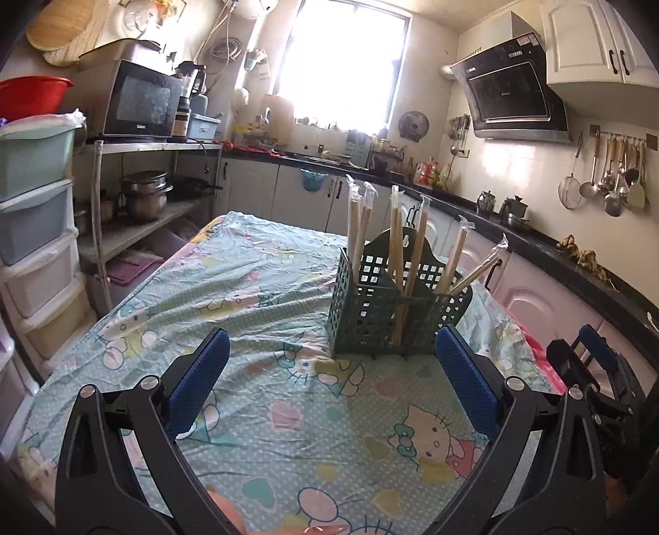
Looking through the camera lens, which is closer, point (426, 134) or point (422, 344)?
point (422, 344)

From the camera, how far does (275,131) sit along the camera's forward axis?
1946 millimetres

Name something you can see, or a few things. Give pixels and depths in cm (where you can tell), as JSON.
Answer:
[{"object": "wall", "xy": [596, 223]}, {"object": "dark green perforated utensil holder", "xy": [371, 317], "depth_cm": 29.1}, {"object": "microwave", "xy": [136, 103]}, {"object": "cartoon-cat cloth", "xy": [264, 296], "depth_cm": 38.9}]

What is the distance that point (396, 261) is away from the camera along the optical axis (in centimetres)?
31.8

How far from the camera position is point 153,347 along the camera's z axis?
233 millimetres

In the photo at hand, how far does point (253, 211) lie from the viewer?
1.73m

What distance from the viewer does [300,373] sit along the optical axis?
0.875 feet

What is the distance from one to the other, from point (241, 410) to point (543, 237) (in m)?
1.40

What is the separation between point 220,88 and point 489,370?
2202 millimetres

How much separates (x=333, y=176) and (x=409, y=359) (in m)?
1.53

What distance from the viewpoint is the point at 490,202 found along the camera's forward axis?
45.80 inches

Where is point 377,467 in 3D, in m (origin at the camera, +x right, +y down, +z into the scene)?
(0.044, 0.186, 0.171)

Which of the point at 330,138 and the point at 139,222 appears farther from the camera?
the point at 330,138

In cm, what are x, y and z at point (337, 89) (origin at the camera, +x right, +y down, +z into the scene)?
(7.6, -159.9, 196.0)

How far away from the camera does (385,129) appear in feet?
6.83

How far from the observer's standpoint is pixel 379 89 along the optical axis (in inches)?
77.88

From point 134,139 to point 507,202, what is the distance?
167.0cm

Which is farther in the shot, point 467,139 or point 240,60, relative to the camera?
point 467,139
